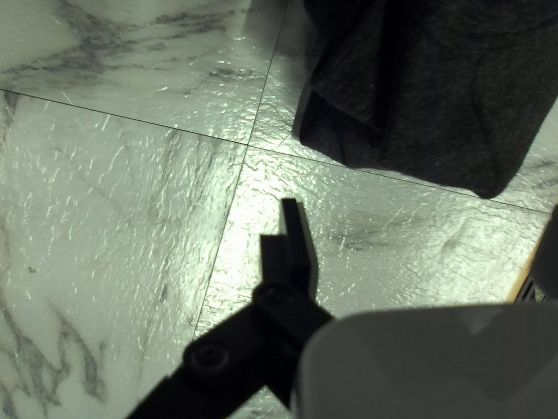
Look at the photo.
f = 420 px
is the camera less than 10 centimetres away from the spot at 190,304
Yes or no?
No.

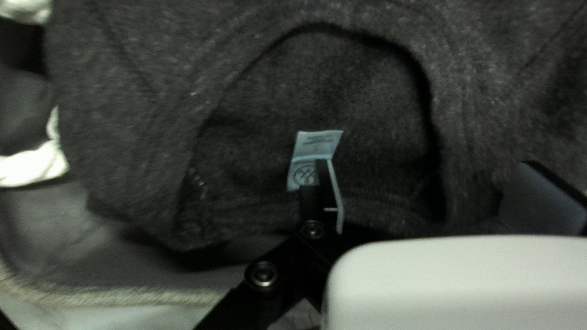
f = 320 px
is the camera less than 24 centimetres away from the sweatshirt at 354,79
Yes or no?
Yes.

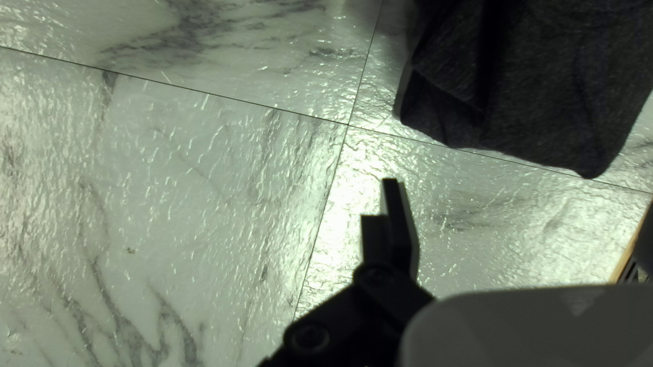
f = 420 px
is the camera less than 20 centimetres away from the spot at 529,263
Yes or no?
No.

